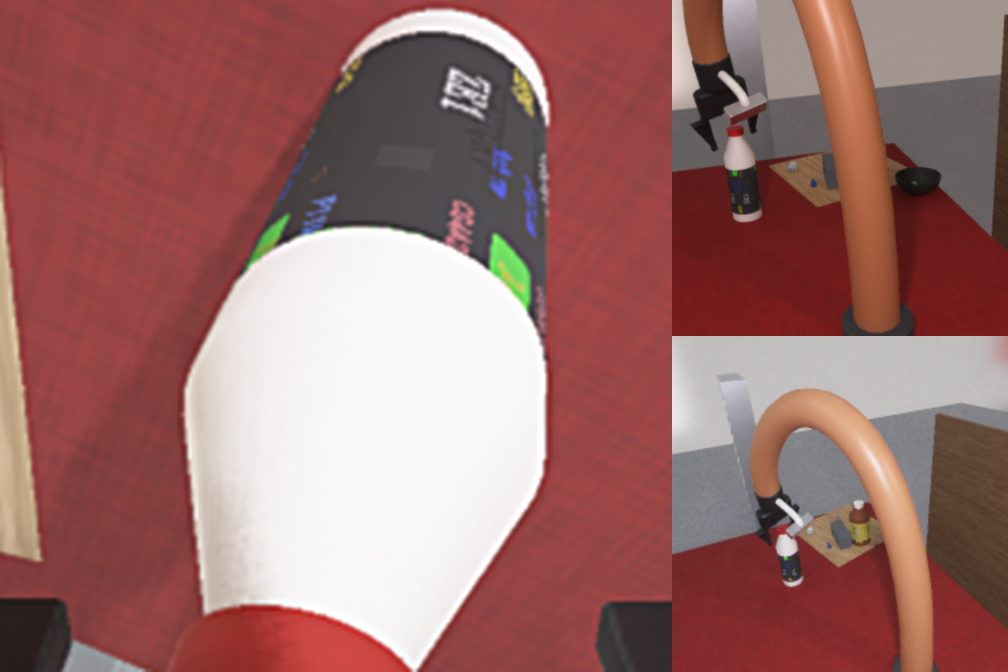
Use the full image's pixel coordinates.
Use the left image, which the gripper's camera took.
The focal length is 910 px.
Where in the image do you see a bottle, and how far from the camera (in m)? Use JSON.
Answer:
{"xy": [358, 448], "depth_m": 0.112}

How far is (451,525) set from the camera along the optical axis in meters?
0.114

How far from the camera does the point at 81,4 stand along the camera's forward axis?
235 millimetres

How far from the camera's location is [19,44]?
246mm

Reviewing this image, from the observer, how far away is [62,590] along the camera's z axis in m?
0.401

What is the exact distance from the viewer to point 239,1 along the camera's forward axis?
227 mm
